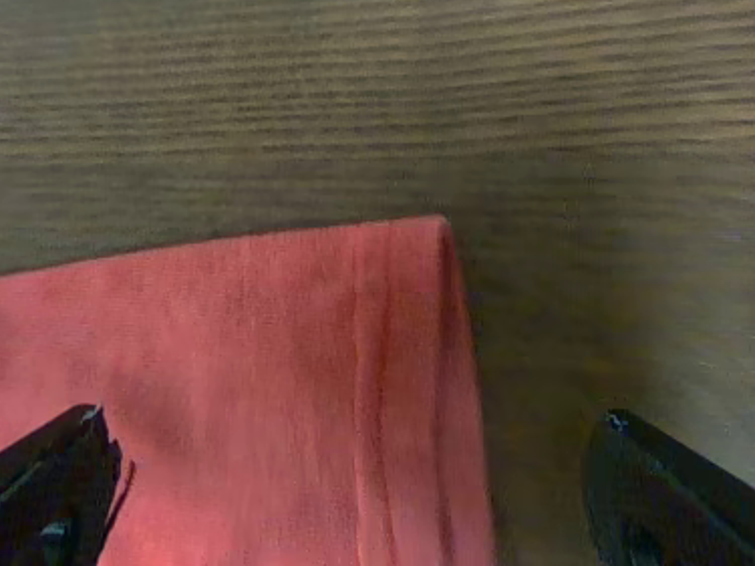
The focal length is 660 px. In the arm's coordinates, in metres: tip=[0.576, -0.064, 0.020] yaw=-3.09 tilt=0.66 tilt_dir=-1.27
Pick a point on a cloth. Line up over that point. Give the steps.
Cloth: at (266, 351)
Where the gripper would land: (373, 421)
Error right in the picture ≈ -0.020 m
Error up in the picture ≈ 0.013 m
Picture right, in the arm's axes = (cos(yaw), sin(yaw)) = (cos(-3.09), sin(-3.09)) = (-0.999, -0.052)
Picture up, in the arm's axes = (-sin(yaw), cos(yaw)) = (0.052, -0.999)
Move = error right × picture right + error up × picture up = -0.020 × (-0.999, -0.052) + 0.013 × (0.052, -0.999) = (0.021, -0.012) m
Goal = tip + move = (0.576, -0.064) + (0.021, -0.012) = (0.597, -0.076) m
Distance to move = √(0.021² + (-0.012)²) = 0.024 m
Lined up to begin with (within 0.02 m)? 0.024 ≥ 0.02, so no
